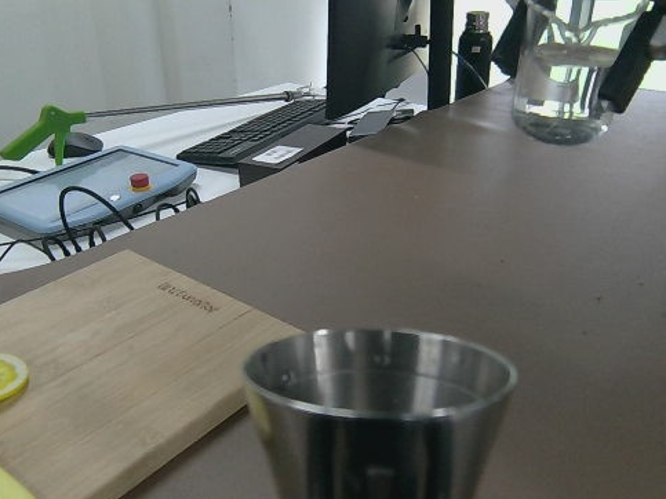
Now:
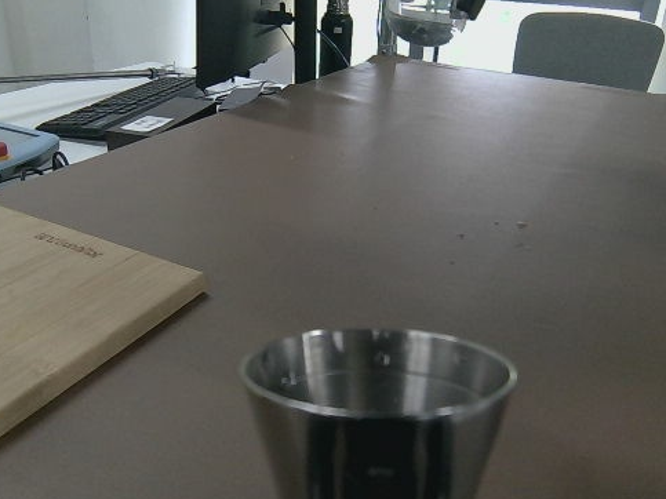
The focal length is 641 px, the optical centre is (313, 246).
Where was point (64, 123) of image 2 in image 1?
[202, 151]
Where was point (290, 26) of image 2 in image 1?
[424, 50]
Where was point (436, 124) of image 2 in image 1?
[579, 157]
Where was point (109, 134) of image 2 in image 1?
[241, 165]
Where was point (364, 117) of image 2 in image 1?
[499, 149]
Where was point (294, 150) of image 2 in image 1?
[420, 189]
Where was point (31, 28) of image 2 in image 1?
[181, 50]
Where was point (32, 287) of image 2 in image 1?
[150, 344]
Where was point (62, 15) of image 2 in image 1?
[210, 37]
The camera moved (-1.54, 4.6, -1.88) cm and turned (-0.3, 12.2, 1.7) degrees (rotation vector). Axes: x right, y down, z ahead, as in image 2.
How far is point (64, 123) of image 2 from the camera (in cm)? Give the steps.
In image 1: (202, 151)
Lens distortion: small
With the camera's turn undone = (202, 151) rotated by (0.3, -12.2, -1.7) degrees = (50, 147)
Parallax in y = 147 - 123 = 24 px
Pixels from centre = 147 - 246 = -99 px
Depth = (focal length * move down - pixels from centre * move ahead) / parallax = (641 * 4.6 - (-99) * (-1.88)) / 24 = (2948.6 - 186.12) / 24 = 2762.48 / 24 = 115.1 cm
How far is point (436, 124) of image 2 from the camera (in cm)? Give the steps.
In image 1: (579, 157)
Lens distortion: small
With the camera's turn undone = (579, 157) rotated by (0.3, -12.2, -1.7) degrees = (428, 154)
Parallax in y = 154 - 124 = 30 px
Pixels from centre = 154 - 246 = -92 px
Depth = (focal length * move down - pixels from centre * move ahead) / parallax = (641 * 4.6 - (-92) * (-1.88)) / 30 = (2948.6 - 172.96) / 30 = 2775.64 / 30 = 92.5 cm
